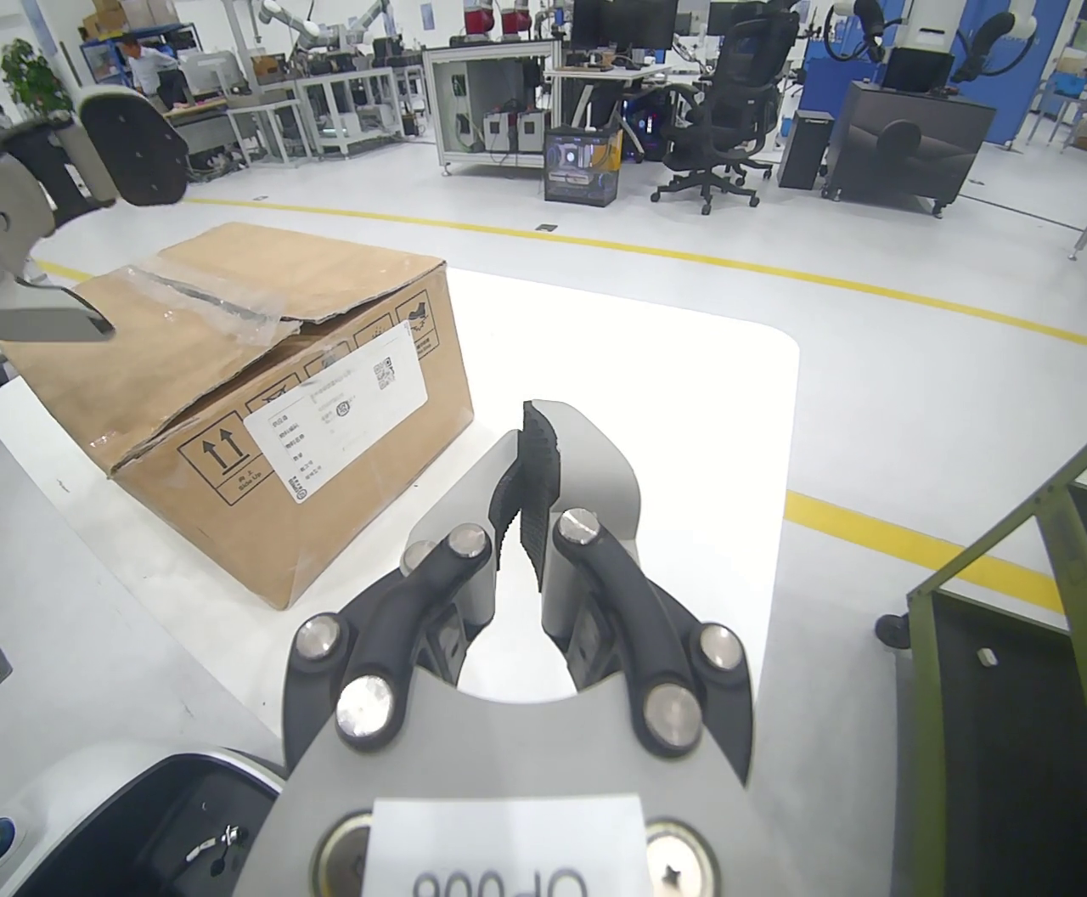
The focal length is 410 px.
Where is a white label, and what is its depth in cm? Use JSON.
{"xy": [311, 431], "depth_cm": 26.0}
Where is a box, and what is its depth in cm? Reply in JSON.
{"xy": [277, 381], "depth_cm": 23.0}
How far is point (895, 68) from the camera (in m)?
2.325
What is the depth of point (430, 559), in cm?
8.5
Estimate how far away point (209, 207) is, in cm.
334.5
